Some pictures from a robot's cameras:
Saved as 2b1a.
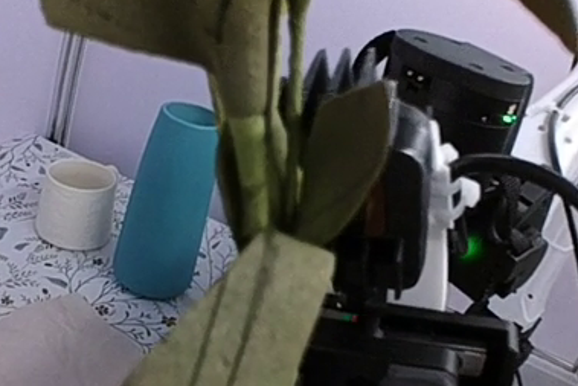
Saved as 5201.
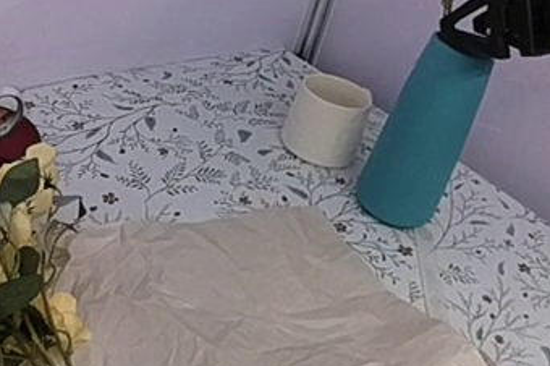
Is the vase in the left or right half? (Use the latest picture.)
right
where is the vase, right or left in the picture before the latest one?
left
